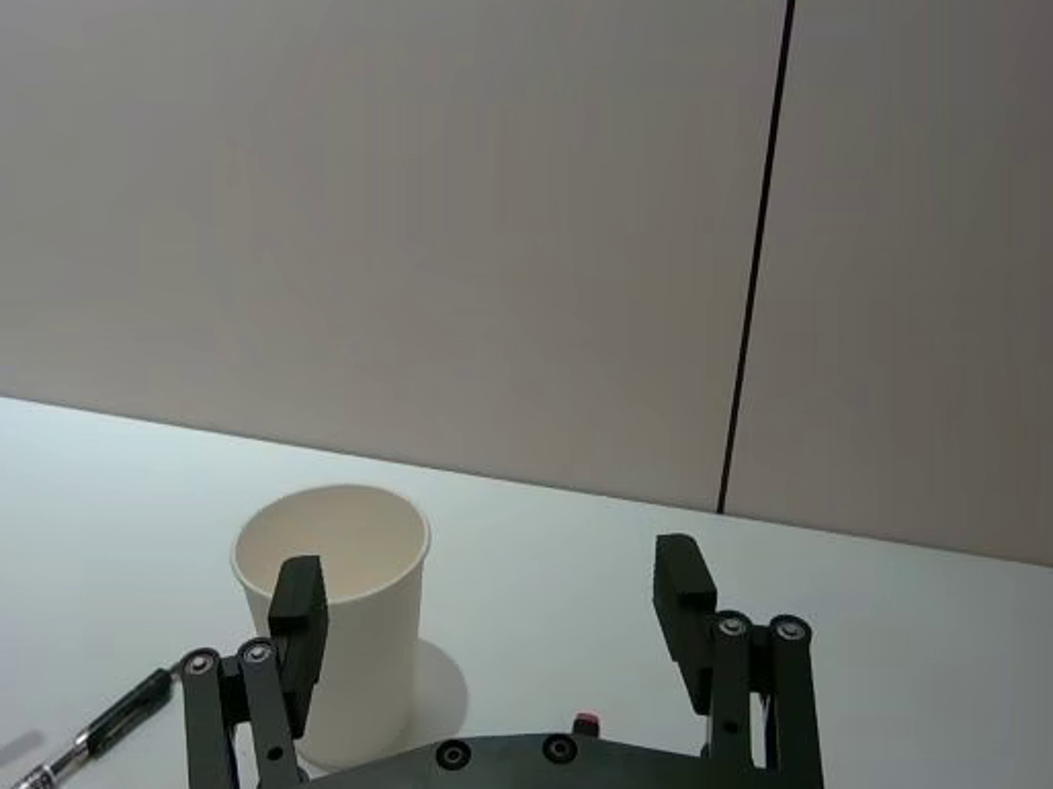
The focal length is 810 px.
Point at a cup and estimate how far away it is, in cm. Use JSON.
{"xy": [363, 601], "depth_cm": 32.7}
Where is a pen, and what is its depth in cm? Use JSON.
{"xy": [97, 751], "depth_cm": 39.4}
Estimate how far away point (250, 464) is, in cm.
61.6
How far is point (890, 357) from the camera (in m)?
0.49
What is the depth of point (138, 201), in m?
0.60
